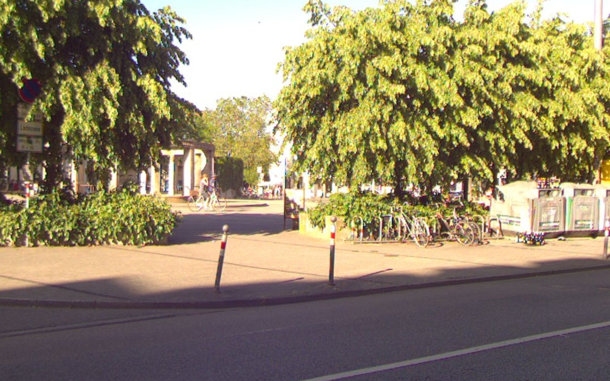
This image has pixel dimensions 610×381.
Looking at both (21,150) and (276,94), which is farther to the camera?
(276,94)

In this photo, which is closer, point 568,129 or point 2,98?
point 2,98

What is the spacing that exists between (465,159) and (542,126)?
3381mm

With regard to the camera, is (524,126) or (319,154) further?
(524,126)

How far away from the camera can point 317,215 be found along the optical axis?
54.3 feet

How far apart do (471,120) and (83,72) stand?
9769 mm

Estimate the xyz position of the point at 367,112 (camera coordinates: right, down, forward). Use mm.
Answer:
(1536, -1887, 15335)

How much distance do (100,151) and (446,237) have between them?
9392 mm

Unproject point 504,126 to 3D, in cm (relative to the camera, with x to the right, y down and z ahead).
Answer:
(581, -182, 1824)

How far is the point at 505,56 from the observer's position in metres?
18.6

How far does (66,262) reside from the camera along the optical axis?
414 inches

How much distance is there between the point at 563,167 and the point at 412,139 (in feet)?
26.1

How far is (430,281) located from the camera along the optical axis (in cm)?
1035

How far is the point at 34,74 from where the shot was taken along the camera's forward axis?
12.9 meters

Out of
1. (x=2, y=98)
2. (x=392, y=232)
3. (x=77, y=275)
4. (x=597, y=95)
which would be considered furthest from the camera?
(x=597, y=95)

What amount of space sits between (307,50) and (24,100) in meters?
7.79

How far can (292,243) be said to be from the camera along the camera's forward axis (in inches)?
569

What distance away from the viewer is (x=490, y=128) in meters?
18.3

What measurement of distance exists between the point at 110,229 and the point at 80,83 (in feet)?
10.7

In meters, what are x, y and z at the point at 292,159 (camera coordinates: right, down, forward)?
(-0.37, -0.85, 17.38)

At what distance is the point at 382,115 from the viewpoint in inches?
612

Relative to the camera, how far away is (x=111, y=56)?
1346cm

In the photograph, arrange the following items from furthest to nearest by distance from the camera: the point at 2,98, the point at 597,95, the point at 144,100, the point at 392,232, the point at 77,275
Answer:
the point at 597,95, the point at 392,232, the point at 144,100, the point at 2,98, the point at 77,275
